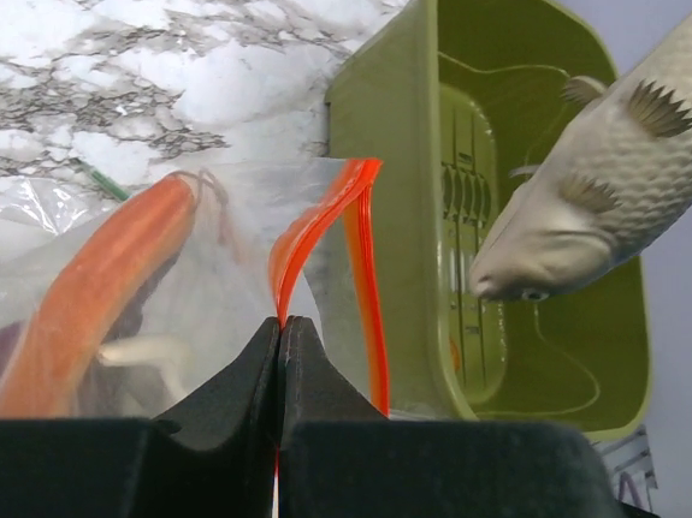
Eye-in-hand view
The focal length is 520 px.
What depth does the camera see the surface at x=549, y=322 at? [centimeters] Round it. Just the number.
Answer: 56
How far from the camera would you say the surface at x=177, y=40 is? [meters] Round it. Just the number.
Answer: 0.43
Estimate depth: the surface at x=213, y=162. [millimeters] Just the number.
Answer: 430
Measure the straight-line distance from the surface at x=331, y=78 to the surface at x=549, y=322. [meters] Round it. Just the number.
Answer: 0.34
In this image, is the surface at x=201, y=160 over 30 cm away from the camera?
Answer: Yes
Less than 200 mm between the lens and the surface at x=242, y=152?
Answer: No
